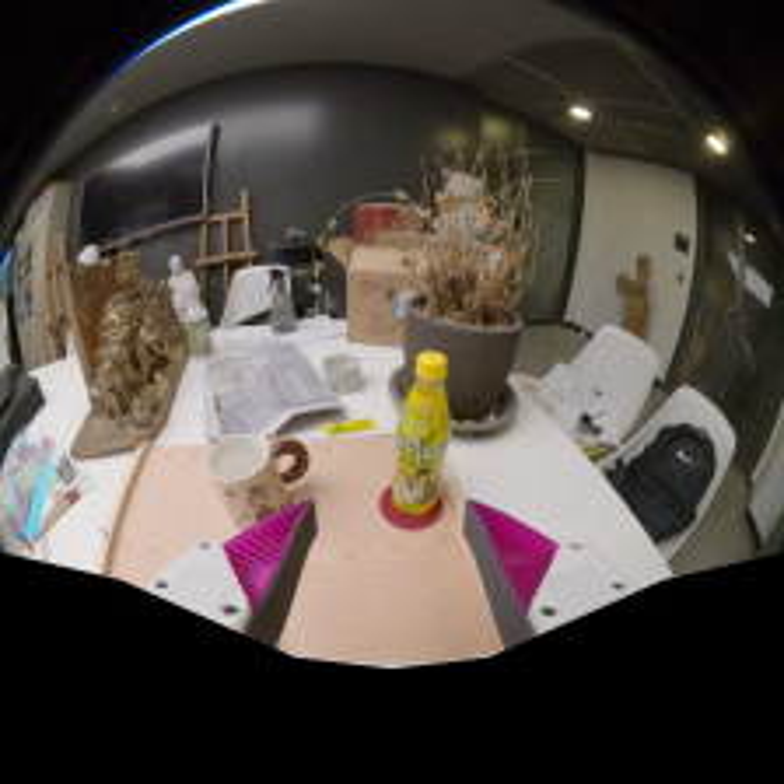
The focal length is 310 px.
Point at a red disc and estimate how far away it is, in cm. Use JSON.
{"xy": [397, 519], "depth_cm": 39.2}
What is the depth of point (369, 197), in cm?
209.7
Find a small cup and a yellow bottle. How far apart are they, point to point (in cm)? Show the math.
Small cup: pixel (243, 456), depth ≈ 36.6 cm
Yellow bottle: pixel (425, 421), depth ≈ 31.7 cm
Difference across the image ≈ 23.9 cm
Depth difference = 36.6 - 31.7 = 4.9 cm
Total distance = sqrt(difference across the image^2 + depth difference^2) = sqrt(23.9^2 + 4.9^2) = 24.4 cm
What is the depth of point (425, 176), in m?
2.090
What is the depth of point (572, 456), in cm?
51.7
